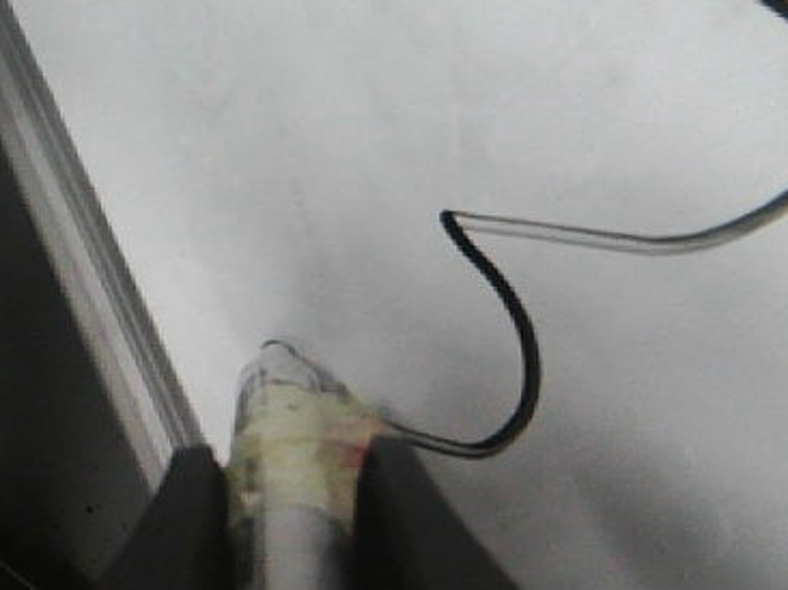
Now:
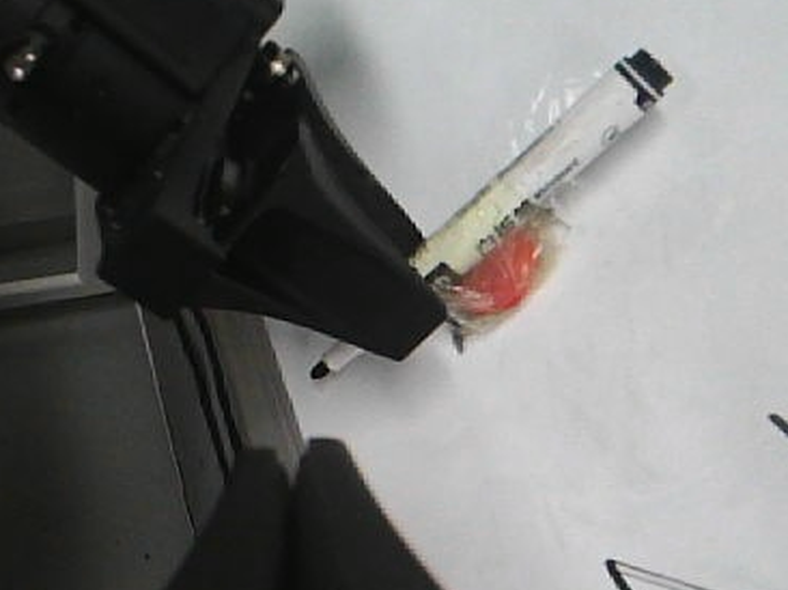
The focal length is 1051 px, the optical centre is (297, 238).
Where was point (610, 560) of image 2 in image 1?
[446, 213]
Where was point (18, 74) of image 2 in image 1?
moved
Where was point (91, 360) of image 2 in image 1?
hidden
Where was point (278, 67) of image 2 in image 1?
out of view
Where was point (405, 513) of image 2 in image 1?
[196, 201]
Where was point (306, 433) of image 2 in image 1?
[73, 119]
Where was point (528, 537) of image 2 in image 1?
[344, 202]
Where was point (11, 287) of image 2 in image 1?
out of view
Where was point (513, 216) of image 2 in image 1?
out of view
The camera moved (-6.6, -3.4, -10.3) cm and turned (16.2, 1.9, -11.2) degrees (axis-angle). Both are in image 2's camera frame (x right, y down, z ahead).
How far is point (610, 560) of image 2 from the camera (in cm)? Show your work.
Same point in image 1: (446, 213)
Lens distortion: small
With the camera's turn undone = (446, 213) rotated by (-16.2, -1.9, 11.2) degrees = (388, 542)
Disparity in x = 388 - 610 = -222 px
Pixels from centre = 388 - 297 = 91 px
Depth = (focal length * move right - pixels from centre * move ahead) / disparity = (1051 * (-6.6) - 91 * (-10.3)) / (-222) = (-6936.6 - (-937.3)) / (-222) = -5999.3 / (-222) = 27.0 cm
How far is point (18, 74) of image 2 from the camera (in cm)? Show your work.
Same point in image 1: it moved, so can't triangulate
Depth by eye: about 24.9 cm
